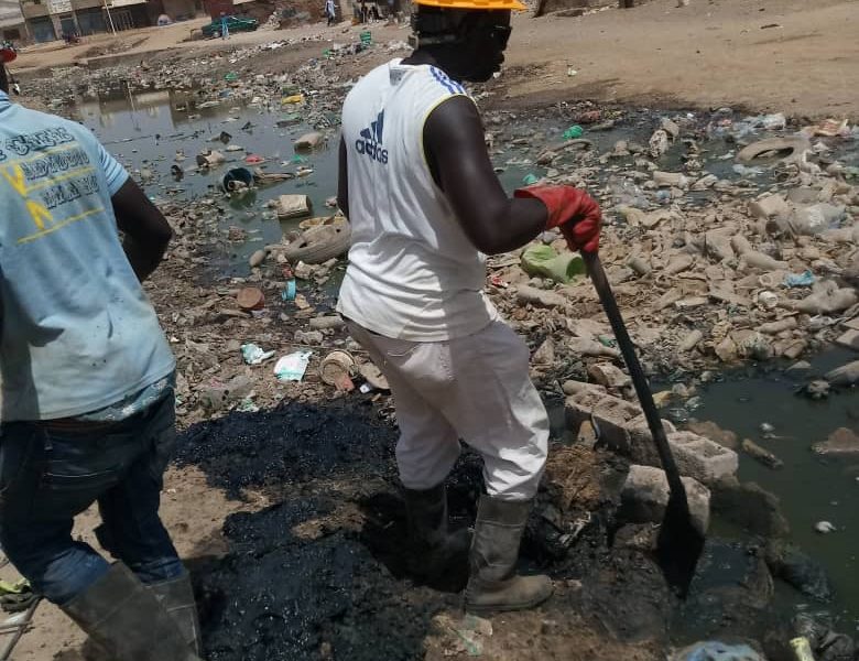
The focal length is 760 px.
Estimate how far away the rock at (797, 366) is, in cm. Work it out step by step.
Opposite edges: (786, 368), (812, 368)
Real size ≈ 14.6 cm
Size in pixels = 812 - 786 = 26 px
Depth = focal length × real size / size in pixels = 760 × 14.6 / 26 = 426.8 cm
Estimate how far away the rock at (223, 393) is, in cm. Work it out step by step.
Opposite edges: (199, 402), (255, 380)
Real size ≈ 35.8 cm
Size in pixels = √((255 - 199)² + (402 - 380)²) = 60 px
Depth = focal length × real size / size in pixels = 760 × 35.8 / 60 = 453.5 cm
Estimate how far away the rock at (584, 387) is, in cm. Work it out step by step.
Opposite edges: (561, 388), (604, 388)
Real size ≈ 23.8 cm
Size in pixels = 604 - 561 = 43 px
Depth = focal length × real size / size in pixels = 760 × 23.8 / 43 = 420.7 cm
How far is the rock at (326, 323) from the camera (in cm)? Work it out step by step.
Opposite edges: (308, 324), (343, 321)
Real size ≈ 25.3 cm
Size in pixels = √((343 - 308)² + (324 - 321)²) = 35 px
Depth = focal length × real size / size in pixels = 760 × 25.3 / 35 = 549.4 cm
